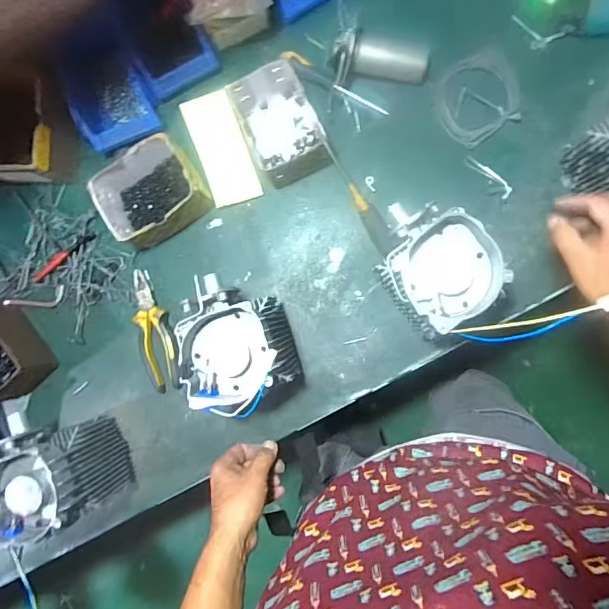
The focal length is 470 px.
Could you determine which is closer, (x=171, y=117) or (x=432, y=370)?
(x=171, y=117)

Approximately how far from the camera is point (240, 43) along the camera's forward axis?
0.77 meters

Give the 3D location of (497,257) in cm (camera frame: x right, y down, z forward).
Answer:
(22.4, -5.4, 54.7)

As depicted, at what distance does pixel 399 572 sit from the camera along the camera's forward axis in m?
0.29

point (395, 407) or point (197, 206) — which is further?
point (395, 407)

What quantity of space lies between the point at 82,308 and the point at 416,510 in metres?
0.66

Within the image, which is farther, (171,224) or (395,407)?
(395,407)

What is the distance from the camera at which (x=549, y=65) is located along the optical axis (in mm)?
706

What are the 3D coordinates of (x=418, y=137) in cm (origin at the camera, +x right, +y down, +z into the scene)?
(17.8, -26.1, 73.8)

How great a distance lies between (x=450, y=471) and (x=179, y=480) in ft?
1.74

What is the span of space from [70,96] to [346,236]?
480mm

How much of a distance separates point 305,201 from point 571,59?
44.5 centimetres

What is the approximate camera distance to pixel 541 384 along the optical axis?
1.40 metres

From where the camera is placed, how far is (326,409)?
0.76 meters

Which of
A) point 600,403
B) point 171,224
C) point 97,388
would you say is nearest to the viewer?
point 171,224

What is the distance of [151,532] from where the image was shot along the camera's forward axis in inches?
60.31

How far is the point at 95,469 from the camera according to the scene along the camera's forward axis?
0.69 meters

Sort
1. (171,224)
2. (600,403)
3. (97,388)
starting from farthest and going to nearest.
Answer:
(600,403), (97,388), (171,224)

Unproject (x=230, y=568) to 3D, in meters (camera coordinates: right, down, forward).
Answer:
(-0.076, 0.273, 0.488)

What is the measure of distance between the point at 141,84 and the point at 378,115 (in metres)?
0.37

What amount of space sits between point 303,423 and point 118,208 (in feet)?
1.51

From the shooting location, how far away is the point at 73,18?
2.386 feet

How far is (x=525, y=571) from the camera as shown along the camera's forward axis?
0.24 metres
